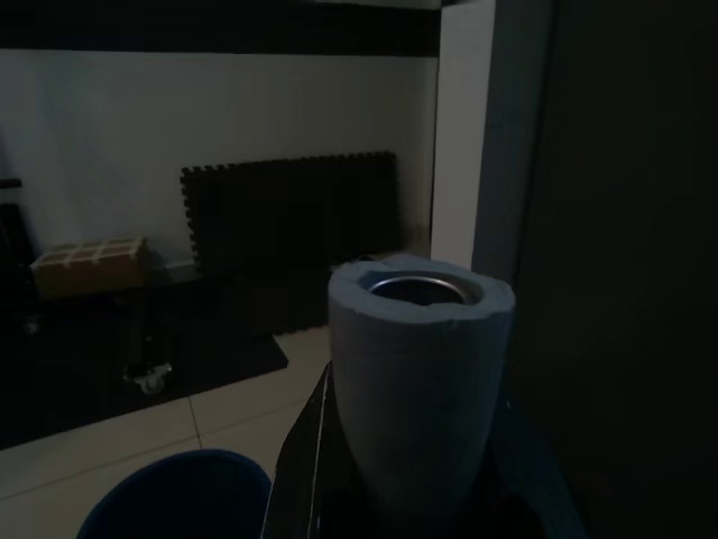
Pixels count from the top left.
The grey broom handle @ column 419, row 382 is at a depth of 6 cm.
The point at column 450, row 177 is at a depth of 83 cm.
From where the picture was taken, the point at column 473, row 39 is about 72 cm away.
